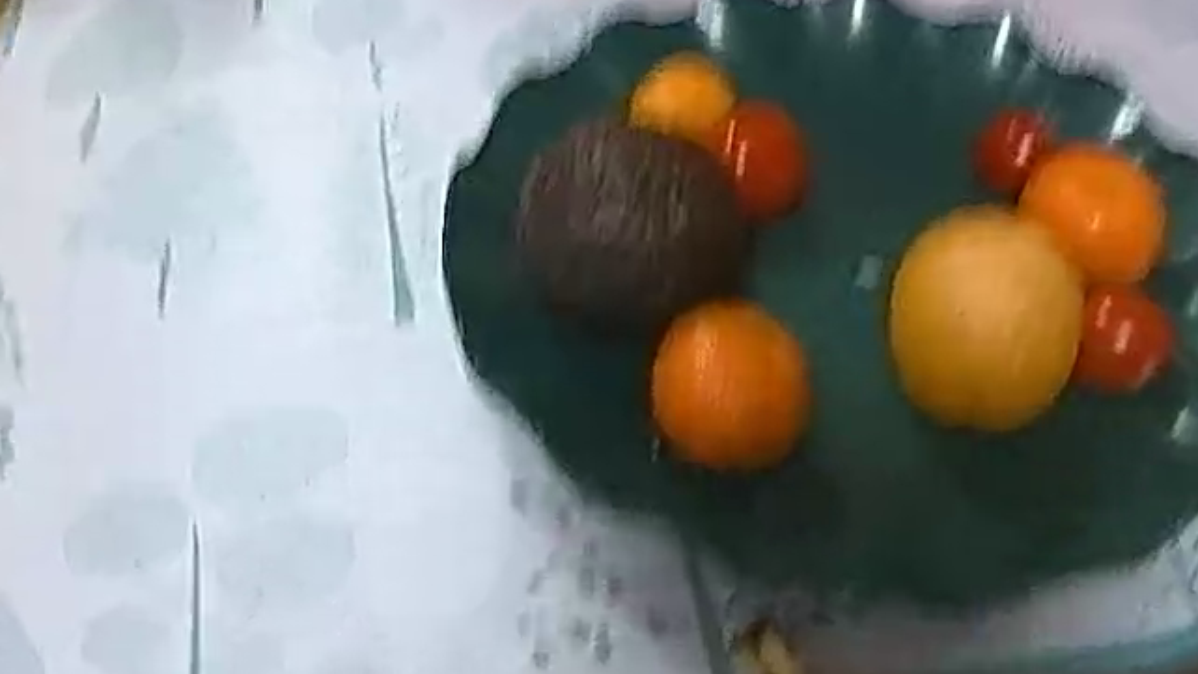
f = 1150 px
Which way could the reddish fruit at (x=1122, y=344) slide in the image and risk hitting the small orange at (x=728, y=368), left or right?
Left
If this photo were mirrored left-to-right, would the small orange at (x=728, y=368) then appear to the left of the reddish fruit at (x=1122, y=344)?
No
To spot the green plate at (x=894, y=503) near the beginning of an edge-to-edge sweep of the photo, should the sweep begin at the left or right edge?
Right
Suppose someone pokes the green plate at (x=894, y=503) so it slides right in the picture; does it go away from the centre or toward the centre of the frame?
Away from the centre
